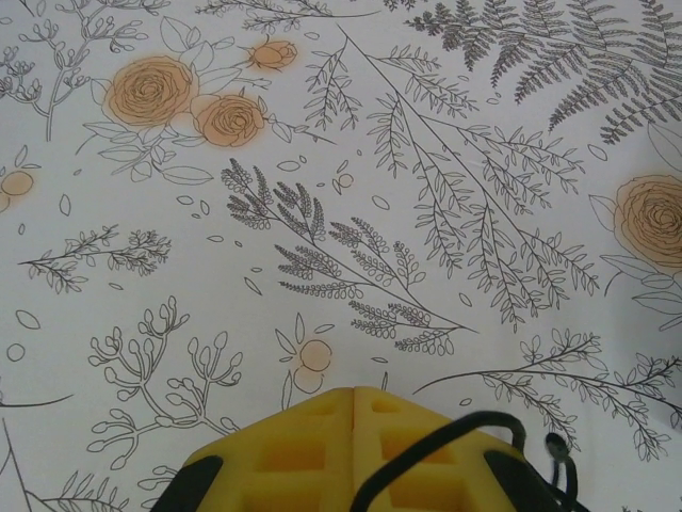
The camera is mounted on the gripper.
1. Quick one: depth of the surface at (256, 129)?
172 mm
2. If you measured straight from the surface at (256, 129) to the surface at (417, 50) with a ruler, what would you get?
81 mm
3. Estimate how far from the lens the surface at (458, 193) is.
159 mm
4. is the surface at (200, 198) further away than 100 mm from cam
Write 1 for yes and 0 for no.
1
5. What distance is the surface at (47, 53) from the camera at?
190 mm
